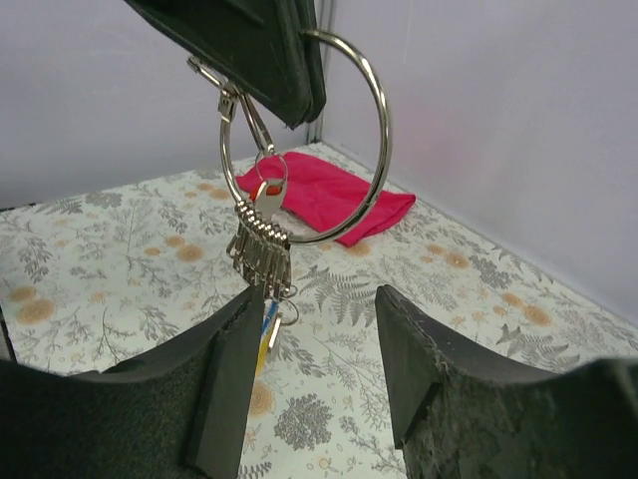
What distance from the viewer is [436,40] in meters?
0.707

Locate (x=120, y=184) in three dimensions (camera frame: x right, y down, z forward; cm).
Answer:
(-40.8, -12.1, 78.1)

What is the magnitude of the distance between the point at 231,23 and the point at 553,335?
22.76 inches

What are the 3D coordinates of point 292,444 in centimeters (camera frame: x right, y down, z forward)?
(-2.9, 19.6, 37.9)

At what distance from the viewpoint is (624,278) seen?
1.973ft

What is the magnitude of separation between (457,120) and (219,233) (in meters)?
0.479

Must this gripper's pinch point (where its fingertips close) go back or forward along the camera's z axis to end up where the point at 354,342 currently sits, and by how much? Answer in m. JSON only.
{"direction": "forward", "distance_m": 0.342}

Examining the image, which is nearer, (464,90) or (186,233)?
(186,233)

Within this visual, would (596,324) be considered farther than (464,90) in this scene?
No

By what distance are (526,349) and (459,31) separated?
53.3 cm

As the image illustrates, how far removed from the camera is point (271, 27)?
13.9 cm

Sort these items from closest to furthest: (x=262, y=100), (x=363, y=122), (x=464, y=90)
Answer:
1. (x=262, y=100)
2. (x=464, y=90)
3. (x=363, y=122)

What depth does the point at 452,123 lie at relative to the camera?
0.737 meters

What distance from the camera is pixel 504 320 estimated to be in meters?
0.556

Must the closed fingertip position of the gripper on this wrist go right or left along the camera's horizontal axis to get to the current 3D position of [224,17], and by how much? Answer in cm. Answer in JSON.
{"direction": "left", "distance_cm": 3.6}

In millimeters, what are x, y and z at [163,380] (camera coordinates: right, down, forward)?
(-25, 21, 60)

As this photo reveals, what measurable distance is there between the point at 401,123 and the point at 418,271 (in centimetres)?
36.3

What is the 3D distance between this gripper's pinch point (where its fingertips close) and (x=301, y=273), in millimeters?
435

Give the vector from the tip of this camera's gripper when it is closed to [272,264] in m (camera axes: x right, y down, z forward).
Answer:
(-0.022, -0.009, 0.028)

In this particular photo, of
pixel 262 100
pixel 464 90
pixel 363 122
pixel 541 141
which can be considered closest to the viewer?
pixel 262 100

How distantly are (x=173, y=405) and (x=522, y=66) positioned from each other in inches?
28.28

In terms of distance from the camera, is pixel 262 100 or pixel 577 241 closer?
pixel 262 100

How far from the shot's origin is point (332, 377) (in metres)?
0.446

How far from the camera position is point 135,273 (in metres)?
0.539

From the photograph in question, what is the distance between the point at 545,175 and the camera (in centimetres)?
64.0

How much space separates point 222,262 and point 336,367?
9.27 inches

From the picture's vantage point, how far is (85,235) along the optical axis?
58.9cm
